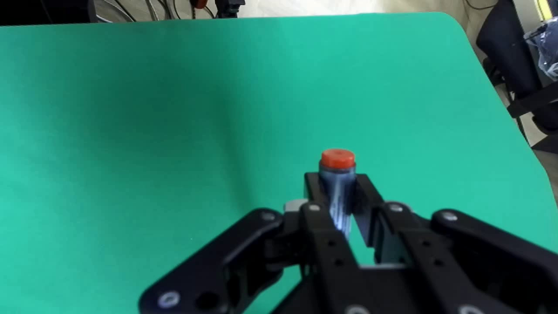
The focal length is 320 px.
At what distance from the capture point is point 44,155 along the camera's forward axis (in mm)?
280

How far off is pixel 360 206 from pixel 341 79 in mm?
299

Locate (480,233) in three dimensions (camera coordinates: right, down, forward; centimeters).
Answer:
(6.9, 2.6, 11.0)

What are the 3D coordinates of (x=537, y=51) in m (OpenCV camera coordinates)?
(0.885, -0.369, 1.105)

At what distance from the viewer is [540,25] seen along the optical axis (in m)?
1.10

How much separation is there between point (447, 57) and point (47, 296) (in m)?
0.59

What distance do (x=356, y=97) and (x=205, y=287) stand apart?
0.38 m

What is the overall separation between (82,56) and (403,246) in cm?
33.0

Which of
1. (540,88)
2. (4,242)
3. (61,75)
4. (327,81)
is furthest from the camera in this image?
(540,88)

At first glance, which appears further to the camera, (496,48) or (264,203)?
(496,48)

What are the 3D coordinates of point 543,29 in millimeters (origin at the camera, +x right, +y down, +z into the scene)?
(891, -437, 1087)

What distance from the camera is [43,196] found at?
27.6cm

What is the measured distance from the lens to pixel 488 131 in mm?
521

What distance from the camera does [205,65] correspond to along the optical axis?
0.35 meters

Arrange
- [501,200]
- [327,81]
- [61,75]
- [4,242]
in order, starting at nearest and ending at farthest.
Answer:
[4,242], [61,75], [327,81], [501,200]

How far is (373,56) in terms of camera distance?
0.45 meters

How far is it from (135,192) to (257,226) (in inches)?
9.09

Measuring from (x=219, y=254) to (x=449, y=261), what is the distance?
6.7 centimetres

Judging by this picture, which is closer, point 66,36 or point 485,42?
point 66,36

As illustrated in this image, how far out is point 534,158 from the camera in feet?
1.82

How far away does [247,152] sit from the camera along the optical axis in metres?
0.35

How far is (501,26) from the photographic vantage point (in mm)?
1154

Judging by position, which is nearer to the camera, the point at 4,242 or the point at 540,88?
the point at 4,242
